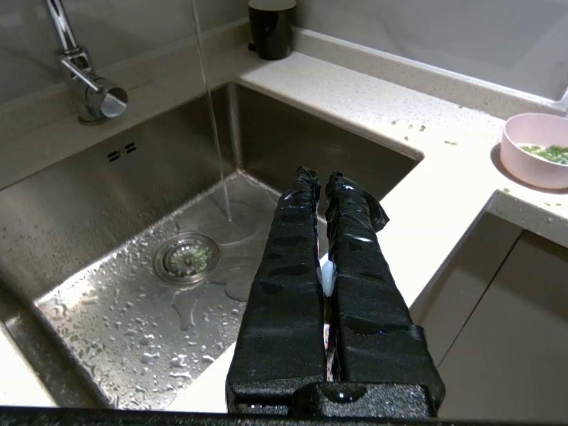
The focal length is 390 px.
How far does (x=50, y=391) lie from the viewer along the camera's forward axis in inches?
13.04

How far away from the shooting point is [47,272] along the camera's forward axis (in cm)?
60.6

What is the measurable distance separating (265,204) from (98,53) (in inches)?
15.41

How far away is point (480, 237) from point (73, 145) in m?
0.605

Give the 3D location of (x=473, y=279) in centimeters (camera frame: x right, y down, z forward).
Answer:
(29.4, 10.3, 59.6)

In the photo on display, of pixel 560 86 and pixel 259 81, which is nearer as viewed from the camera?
pixel 560 86

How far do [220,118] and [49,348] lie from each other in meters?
0.479

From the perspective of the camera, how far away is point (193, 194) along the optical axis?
0.781 meters

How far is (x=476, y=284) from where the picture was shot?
1.953 feet

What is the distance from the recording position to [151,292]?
0.633 metres

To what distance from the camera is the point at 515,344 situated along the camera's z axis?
1.996 feet

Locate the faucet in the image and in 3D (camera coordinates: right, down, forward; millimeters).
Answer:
(86,89), at (-270, -170, 526)

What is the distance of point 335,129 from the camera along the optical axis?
63.0cm

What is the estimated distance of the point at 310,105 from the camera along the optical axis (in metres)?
0.644

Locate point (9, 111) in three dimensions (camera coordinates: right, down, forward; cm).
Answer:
(-40.2, -14.9, 56.1)

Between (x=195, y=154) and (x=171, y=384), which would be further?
(x=195, y=154)

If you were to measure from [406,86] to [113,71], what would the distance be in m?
0.510
